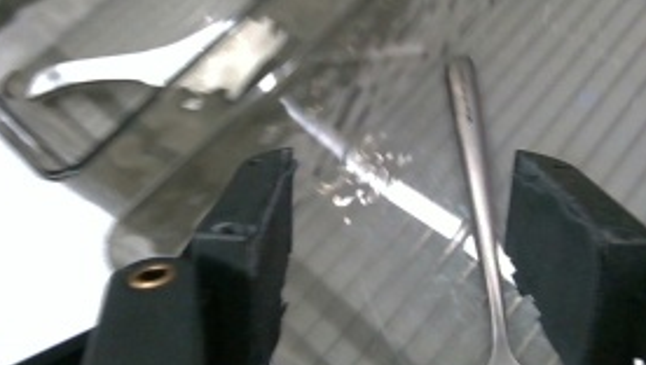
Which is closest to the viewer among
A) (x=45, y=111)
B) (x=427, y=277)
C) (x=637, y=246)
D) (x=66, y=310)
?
(x=637, y=246)

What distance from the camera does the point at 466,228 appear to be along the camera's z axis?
20.0 centimetres

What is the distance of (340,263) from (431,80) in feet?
0.307

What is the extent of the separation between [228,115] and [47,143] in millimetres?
123

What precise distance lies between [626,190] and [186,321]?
18.8 cm

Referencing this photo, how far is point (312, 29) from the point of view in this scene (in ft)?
0.627

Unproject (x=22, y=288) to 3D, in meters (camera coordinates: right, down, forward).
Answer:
(-0.127, 0.045, 0.225)

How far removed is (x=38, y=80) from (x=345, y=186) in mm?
171

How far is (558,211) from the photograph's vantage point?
0.081m

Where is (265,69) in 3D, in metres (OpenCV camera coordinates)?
(-0.021, -0.042, 0.186)

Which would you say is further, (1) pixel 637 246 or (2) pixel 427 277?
(2) pixel 427 277

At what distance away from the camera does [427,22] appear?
0.722 feet

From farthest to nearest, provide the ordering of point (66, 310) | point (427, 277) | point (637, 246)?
point (66, 310), point (427, 277), point (637, 246)

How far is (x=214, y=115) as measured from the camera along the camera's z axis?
181mm

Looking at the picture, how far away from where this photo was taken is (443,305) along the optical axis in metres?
0.190

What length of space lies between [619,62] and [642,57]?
11 millimetres

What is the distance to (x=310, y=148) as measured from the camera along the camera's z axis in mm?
220

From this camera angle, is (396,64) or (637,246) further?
(396,64)

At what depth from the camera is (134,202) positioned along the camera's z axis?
17.4cm

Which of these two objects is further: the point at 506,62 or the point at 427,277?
the point at 506,62

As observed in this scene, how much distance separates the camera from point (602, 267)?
0.068 metres

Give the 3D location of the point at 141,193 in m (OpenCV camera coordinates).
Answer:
(-0.061, 0.003, 0.175)

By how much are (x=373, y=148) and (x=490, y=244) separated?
6.3cm
